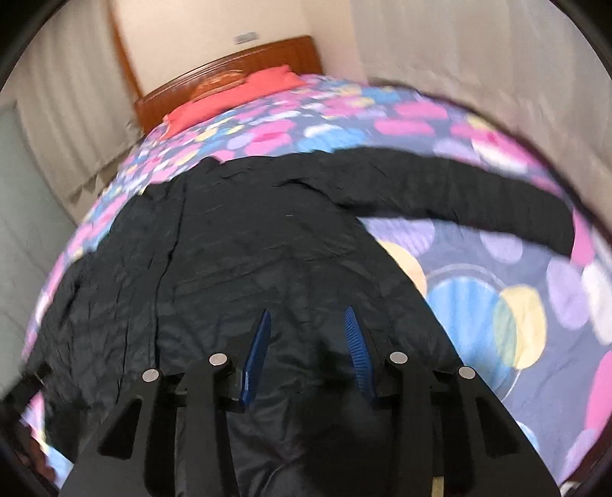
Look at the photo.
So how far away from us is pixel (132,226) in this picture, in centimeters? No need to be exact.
about 36 centimeters

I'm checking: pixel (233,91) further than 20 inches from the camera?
yes

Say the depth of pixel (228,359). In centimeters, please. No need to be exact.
about 7 centimeters

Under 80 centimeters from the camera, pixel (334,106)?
yes

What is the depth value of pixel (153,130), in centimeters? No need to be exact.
about 133 centimeters

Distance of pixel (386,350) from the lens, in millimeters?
about 79 millimeters

